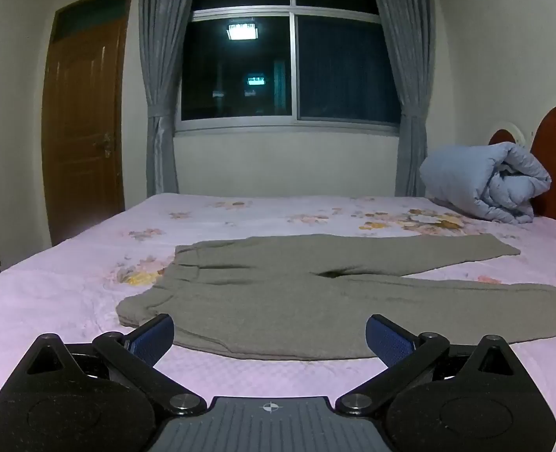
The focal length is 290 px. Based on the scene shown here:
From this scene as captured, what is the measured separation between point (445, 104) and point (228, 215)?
1863 millimetres

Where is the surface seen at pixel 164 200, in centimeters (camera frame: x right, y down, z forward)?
(-53.5, -12.7, 130.9)

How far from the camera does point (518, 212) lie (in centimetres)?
95.8

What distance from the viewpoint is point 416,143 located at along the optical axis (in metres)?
1.78

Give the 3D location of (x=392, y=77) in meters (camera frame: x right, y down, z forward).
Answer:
(0.836, -1.097, 1.837)

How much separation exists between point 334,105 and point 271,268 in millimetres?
1708

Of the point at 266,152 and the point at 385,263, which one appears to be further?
the point at 266,152

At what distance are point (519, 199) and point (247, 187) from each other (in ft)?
5.13

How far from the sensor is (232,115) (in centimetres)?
188.3

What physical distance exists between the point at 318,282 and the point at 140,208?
36.02 inches

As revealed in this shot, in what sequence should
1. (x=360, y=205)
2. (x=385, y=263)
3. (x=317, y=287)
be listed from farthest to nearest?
(x=360, y=205) > (x=385, y=263) > (x=317, y=287)

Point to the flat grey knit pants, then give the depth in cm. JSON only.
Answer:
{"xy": [291, 289], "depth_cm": 42.2}

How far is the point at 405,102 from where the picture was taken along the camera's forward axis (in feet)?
5.77

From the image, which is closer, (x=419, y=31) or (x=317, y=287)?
(x=317, y=287)

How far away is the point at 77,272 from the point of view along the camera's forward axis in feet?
1.62

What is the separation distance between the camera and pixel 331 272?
1.580 ft

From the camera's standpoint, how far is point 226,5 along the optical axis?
168.3cm

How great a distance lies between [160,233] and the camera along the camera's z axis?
795mm
